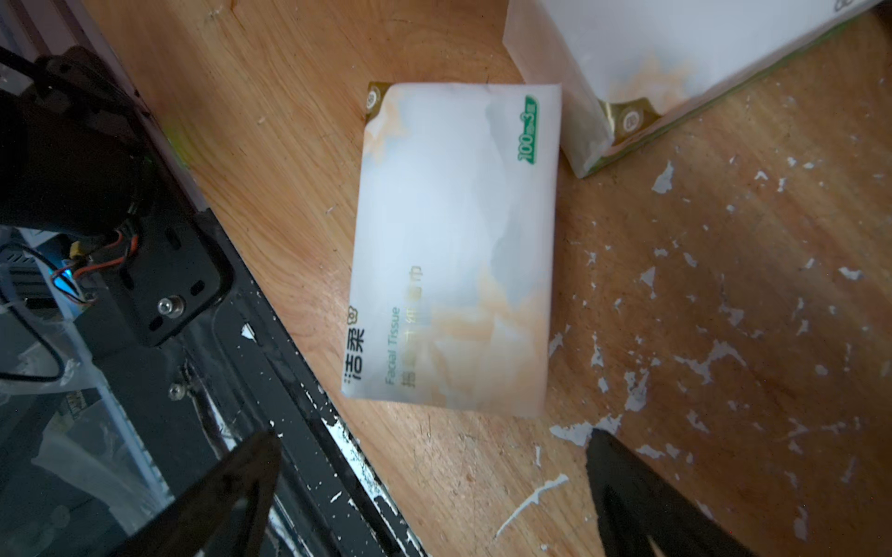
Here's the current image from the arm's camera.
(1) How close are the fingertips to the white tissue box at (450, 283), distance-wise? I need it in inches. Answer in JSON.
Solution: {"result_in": 2.2}
